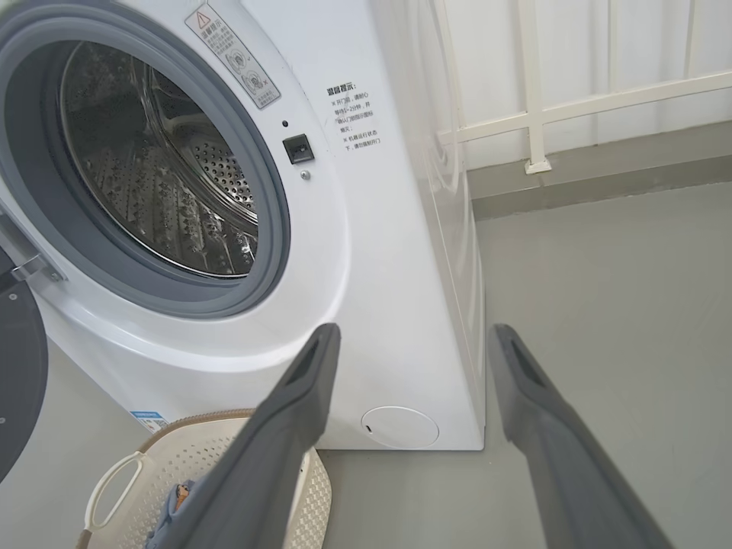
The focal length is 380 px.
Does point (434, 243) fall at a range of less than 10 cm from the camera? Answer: No.
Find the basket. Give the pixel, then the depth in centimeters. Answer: (143, 472), 55.3 cm
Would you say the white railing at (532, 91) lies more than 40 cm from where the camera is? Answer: Yes.
